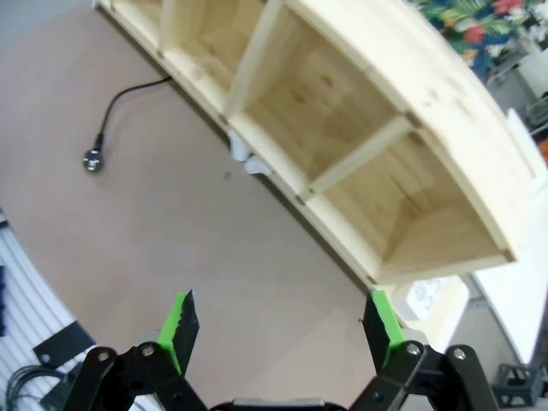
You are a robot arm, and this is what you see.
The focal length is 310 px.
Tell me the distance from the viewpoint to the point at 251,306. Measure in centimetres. about 50.2 cm
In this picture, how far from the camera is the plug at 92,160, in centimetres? about 43.7 cm
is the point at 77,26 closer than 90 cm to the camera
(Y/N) Y
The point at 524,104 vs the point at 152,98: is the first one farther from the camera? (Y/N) Y
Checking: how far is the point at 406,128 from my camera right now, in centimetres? about 29.0 cm
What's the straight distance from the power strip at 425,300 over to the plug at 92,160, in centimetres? about 63.4 cm
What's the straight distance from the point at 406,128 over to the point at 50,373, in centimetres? about 71.6 cm
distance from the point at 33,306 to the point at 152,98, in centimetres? about 48.4 cm
